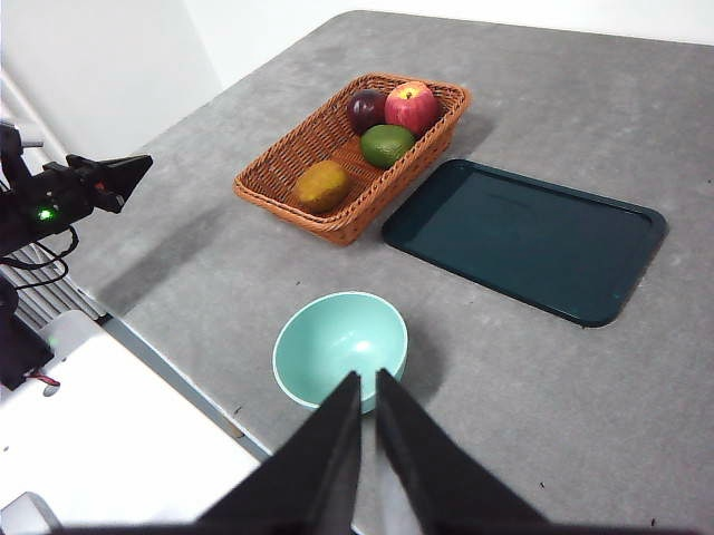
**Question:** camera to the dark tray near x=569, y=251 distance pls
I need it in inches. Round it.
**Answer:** Close to 20 in.

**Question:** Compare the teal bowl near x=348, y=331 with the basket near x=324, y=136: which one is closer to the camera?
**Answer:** The teal bowl is closest.

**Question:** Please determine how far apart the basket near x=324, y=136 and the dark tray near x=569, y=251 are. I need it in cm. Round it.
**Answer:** About 36 cm, straight-line.

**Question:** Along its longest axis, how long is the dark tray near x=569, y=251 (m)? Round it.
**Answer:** It's 0.27 m long.

